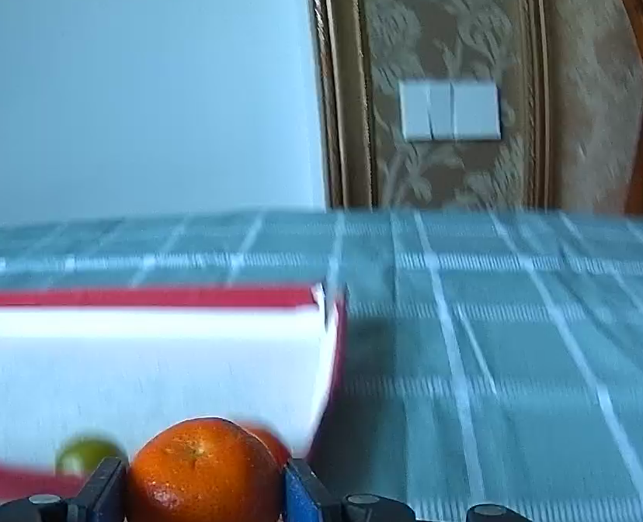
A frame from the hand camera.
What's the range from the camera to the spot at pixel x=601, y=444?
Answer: 275mm
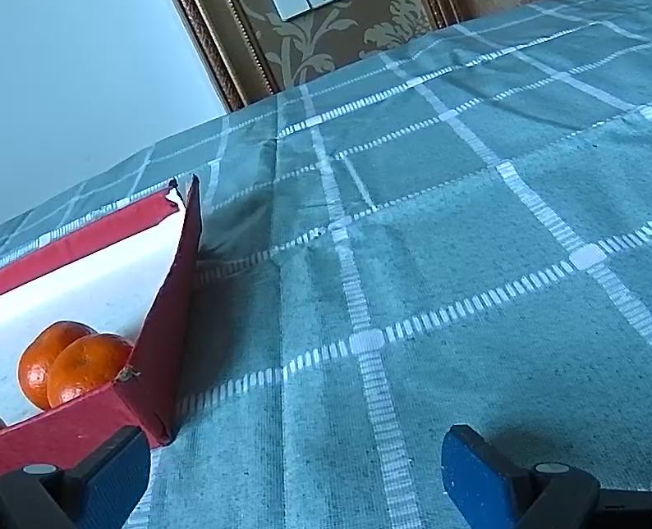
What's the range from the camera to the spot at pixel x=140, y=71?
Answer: 875mm
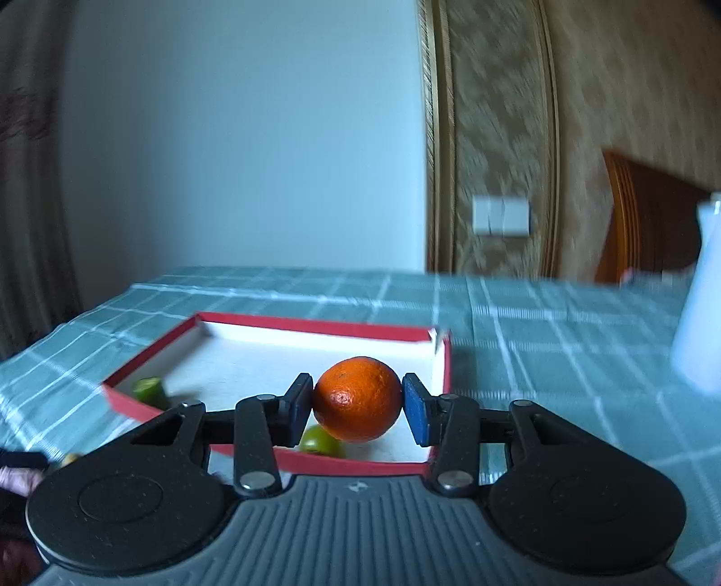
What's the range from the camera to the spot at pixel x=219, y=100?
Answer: 770mm
